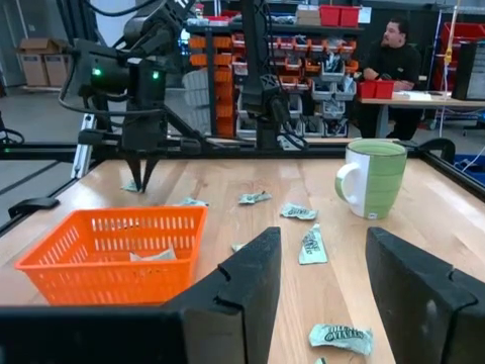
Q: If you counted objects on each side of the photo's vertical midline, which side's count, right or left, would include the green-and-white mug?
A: right
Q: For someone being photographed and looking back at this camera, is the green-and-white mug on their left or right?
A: left
